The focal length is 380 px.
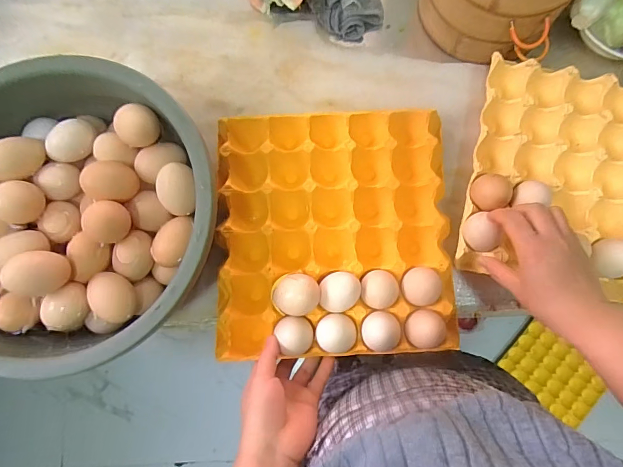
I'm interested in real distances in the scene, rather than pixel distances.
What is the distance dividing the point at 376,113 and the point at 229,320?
0.295 m

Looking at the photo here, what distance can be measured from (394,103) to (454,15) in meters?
0.121

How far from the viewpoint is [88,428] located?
1141 millimetres

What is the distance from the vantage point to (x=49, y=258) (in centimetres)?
39.5

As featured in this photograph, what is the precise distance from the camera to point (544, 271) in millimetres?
326

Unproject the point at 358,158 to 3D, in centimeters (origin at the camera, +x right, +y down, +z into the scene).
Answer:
(6.0, -9.4, 47.5)

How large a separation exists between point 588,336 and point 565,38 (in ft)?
1.395

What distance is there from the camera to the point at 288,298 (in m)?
0.407

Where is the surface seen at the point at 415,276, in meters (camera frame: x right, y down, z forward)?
(0.118, 0.048, 0.422)

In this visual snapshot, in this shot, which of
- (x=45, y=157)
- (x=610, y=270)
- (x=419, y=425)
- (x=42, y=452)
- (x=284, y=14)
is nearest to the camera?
(x=419, y=425)

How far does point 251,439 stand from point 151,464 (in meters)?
1.058

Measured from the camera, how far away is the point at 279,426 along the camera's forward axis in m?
0.348

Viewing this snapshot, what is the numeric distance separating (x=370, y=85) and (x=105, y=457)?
4.061 feet

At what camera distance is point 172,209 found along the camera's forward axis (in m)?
0.415

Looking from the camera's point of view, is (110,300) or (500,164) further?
(500,164)

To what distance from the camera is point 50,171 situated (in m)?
0.437

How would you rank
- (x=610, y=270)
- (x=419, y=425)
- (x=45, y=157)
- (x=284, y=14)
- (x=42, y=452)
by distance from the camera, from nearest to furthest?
(x=419, y=425) < (x=610, y=270) < (x=45, y=157) < (x=284, y=14) < (x=42, y=452)

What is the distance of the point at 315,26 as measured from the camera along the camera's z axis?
53.5cm

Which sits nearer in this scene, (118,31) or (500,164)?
(500,164)

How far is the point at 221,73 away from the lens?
53.2cm

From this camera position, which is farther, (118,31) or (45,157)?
(118,31)

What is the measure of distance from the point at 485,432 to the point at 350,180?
0.287 meters

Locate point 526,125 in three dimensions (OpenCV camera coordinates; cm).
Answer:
(28.0, -14.1, 48.0)
